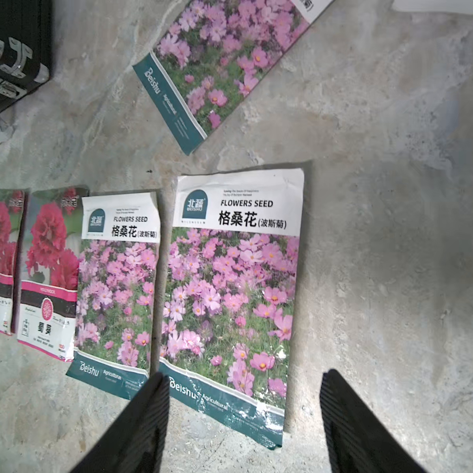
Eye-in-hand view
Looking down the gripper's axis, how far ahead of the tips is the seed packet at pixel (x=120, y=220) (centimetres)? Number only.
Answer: 16.7
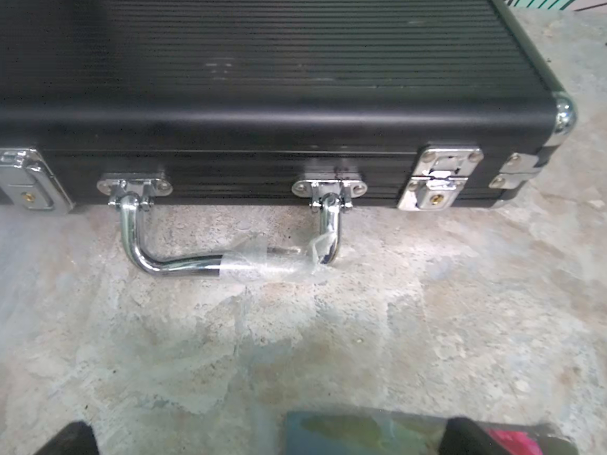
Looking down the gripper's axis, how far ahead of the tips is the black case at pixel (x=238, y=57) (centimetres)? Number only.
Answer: 11.9
